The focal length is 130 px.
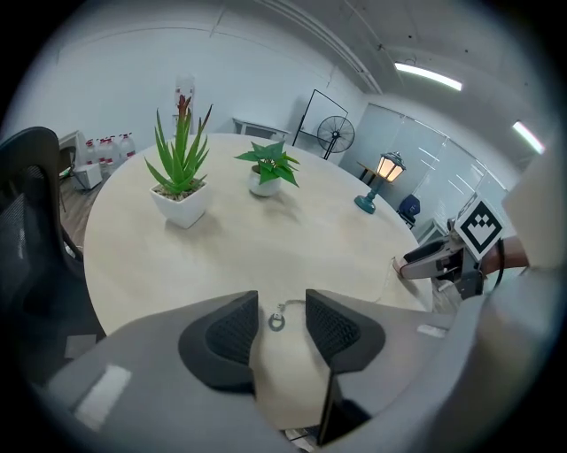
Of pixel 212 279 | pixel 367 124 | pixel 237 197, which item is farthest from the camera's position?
pixel 367 124

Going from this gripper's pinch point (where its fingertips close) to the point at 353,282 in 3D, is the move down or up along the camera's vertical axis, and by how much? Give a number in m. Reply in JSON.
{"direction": "down", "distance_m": 0.022}

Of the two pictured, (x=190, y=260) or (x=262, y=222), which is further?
(x=262, y=222)

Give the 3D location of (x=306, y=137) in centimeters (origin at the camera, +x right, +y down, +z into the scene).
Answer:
(52.6, -208.3, 279.5)

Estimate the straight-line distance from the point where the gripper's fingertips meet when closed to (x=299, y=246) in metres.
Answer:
0.070

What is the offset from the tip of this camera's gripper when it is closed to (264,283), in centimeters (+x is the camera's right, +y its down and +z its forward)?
(-2.7, 0.3, 1.3)

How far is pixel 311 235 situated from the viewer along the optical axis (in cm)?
19.7

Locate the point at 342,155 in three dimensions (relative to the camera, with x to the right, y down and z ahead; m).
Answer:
(1.776, -2.139, 3.587)

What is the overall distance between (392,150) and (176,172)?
4034 mm

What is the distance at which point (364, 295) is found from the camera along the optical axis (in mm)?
146

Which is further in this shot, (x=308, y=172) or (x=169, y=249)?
(x=308, y=172)

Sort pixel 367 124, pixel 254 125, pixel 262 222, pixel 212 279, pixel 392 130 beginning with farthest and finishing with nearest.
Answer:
pixel 367 124, pixel 392 130, pixel 254 125, pixel 262 222, pixel 212 279

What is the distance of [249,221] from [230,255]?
58 millimetres

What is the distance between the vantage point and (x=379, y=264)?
0.664 feet

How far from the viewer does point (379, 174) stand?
31.2 centimetres

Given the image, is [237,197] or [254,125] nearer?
[237,197]

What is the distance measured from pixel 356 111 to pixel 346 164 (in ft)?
5.101

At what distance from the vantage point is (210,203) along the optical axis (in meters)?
0.178

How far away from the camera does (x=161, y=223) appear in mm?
127

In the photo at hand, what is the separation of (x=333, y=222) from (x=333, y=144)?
3238mm

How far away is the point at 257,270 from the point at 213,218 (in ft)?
0.293

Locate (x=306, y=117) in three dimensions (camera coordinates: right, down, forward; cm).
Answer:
(44.7, -217.8, 222.5)

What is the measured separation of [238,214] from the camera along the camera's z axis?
0.181 metres

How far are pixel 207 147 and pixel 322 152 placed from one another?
12.142 feet

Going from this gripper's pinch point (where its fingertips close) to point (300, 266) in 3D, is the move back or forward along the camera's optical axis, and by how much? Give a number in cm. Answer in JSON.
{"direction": "forward", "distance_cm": 4.1}

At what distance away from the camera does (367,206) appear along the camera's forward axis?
357mm

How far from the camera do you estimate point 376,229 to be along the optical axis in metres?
0.295
